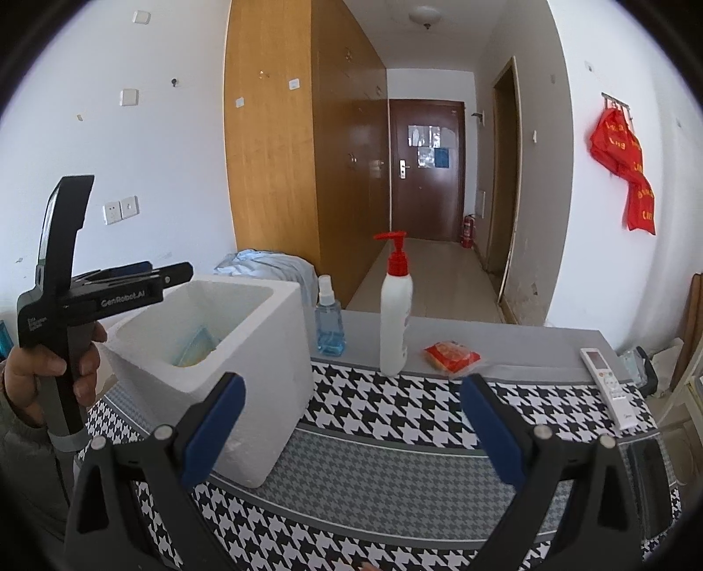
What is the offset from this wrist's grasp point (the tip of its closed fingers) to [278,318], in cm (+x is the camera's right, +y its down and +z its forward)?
(-6.9, -1.8, 11.6)

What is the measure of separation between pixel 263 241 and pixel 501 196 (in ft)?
7.22

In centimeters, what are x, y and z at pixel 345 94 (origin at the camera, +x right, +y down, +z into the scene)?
(-4.8, -142.5, 148.4)

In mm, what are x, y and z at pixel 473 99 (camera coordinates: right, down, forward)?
(1636, -2682, 2591)

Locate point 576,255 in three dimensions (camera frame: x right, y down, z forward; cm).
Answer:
(108.9, -20.8, 95.3)

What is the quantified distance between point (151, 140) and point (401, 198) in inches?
128.03

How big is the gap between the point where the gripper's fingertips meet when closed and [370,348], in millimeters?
313

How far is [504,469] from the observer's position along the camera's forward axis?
6.4cm

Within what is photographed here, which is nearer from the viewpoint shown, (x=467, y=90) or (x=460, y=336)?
(x=460, y=336)

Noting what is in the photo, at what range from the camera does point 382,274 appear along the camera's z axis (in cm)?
263.5

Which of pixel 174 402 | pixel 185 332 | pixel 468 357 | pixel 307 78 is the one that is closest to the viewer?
pixel 174 402

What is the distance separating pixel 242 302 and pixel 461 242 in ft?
12.02

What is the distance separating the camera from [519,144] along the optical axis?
4.674 ft

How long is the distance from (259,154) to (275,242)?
529mm

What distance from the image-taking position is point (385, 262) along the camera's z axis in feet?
9.64

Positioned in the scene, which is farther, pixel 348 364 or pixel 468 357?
pixel 348 364

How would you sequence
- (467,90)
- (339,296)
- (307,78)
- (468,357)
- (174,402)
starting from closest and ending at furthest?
1. (174,402)
2. (468,357)
3. (307,78)
4. (339,296)
5. (467,90)

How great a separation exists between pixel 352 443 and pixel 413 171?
3.70 meters

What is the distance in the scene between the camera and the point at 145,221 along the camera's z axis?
91.4 cm

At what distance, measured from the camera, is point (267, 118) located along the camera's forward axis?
46.11 inches

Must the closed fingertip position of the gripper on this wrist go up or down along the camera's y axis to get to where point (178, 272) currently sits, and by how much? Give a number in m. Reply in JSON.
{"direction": "up", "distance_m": 0.059}

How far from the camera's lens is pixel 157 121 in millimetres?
805

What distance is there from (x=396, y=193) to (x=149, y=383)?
380.0 cm

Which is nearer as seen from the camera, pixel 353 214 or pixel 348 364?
pixel 348 364

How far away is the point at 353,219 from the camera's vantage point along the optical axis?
6.640ft

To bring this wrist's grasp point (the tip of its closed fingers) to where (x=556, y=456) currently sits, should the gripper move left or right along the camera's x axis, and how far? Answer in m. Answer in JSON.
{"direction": "right", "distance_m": 0.058}

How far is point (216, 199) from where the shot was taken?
1.35 meters
